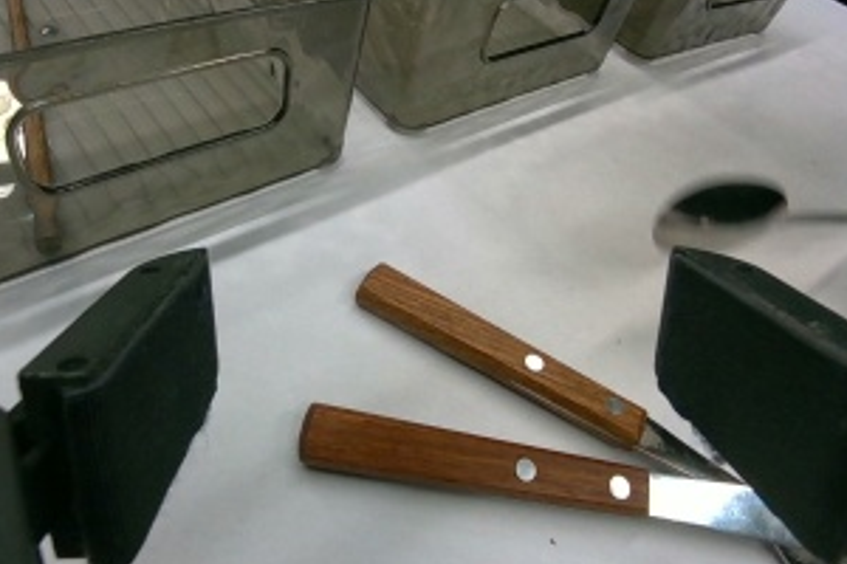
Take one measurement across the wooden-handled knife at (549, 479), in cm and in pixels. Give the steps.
Actual span ≈ 1.4 cm
Edges: (546, 501), (555, 451)
Span in the image = √((555 - 546)² + (501 - 451)²) = 51 px
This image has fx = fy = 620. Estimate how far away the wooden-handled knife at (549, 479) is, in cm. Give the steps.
Depth = focal length · actual span / span in the image = 620 · 1.4 / 51 = 17.0 cm
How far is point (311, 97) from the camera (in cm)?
21.6
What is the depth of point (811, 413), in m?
0.07
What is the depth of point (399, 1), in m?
0.24
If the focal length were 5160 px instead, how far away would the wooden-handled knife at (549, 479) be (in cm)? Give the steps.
Depth = focal length · actual span / span in the image = 5160 · 1.4 / 51 = 141.6 cm
